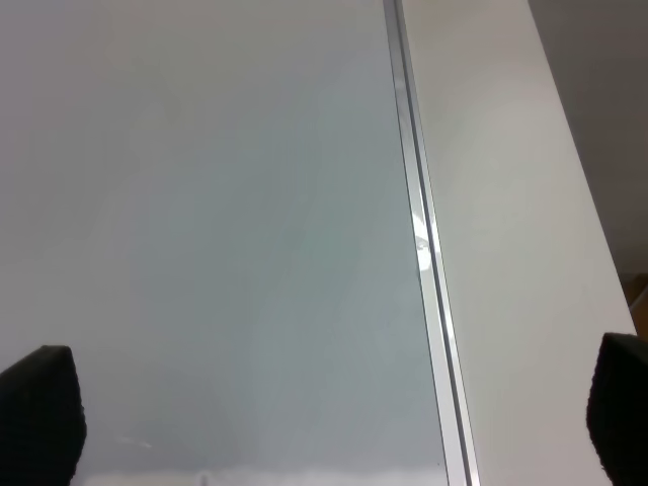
* **left or right the whiteboard @ 208,232:** left
